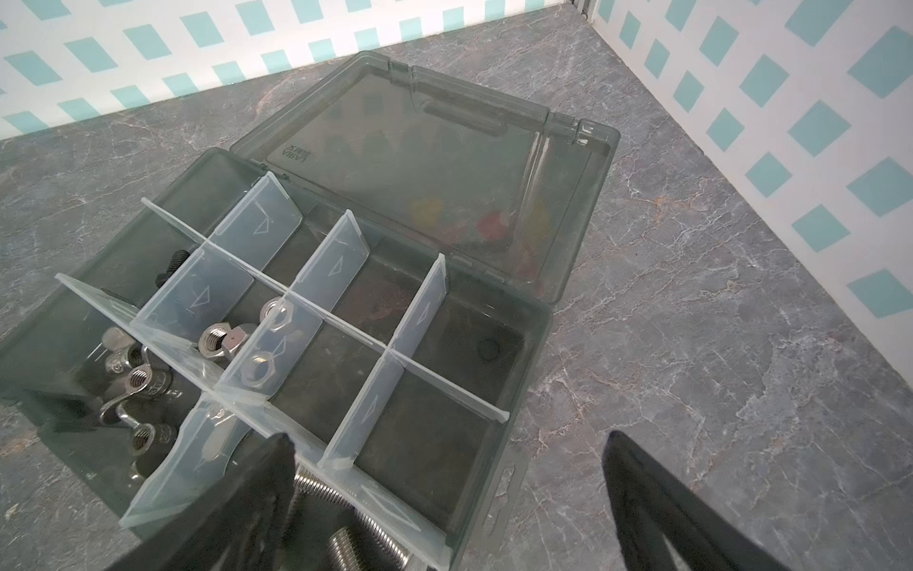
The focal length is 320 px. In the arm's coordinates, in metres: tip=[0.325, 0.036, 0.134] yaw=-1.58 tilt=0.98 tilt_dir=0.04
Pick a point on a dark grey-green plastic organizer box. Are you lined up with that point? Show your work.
Dark grey-green plastic organizer box: at (401, 205)
Spot straight below the gripper: (459, 460)
Error right in the picture ≈ -0.049 m
Error up in the picture ≈ 0.191 m
Picture right, in the arm's axes = (cos(yaw), sin(yaw)) = (cos(-1.58), sin(-1.58)) = (-0.009, -1.000)
Picture up, in the arm's axes = (-sin(yaw), cos(yaw)) = (1.000, -0.009)
Move = error right * picture right + error up * picture up = -0.049 * (-0.009, -1.000) + 0.191 * (1.000, -0.009) = (0.191, 0.047) m
Goal = tip + move = (0.325, 0.036) + (0.191, 0.047) = (0.516, 0.083) m
Distance to move = sqrt(0.191^2 + 0.047^2) = 0.197 m
Lined up (within 0.02 m)? 0.197 >= 0.02, so no
